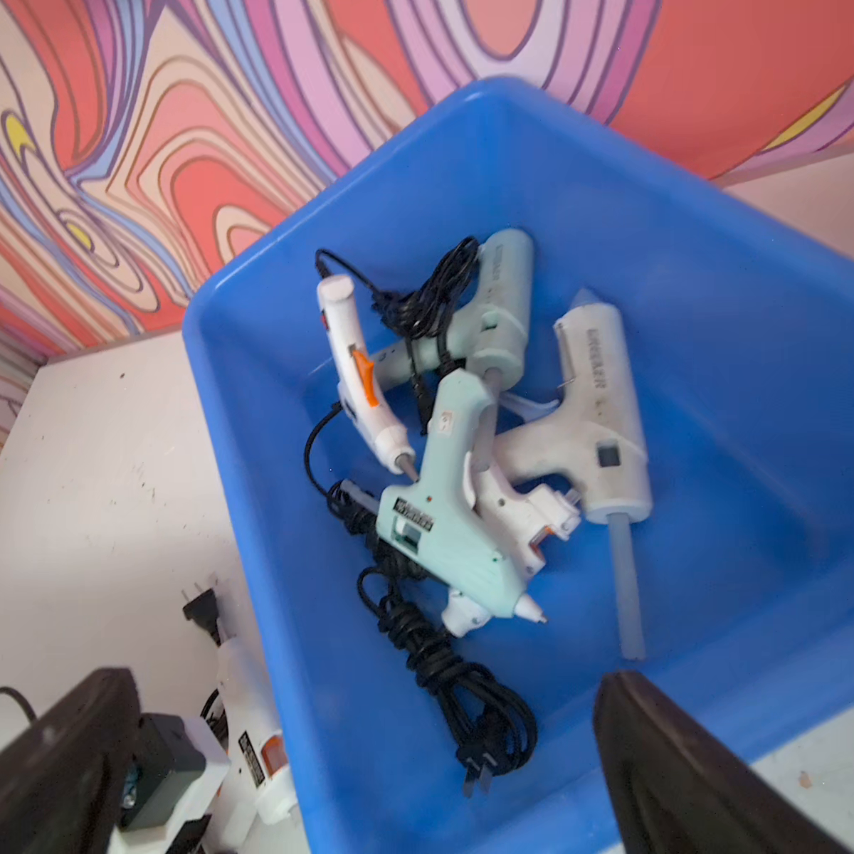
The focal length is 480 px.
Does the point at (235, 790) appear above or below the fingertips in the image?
below
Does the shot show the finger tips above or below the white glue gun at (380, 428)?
below
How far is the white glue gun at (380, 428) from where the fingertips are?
9.8 in
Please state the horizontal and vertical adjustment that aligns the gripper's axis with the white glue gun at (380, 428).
0.1 in to the right / 2.5 in down
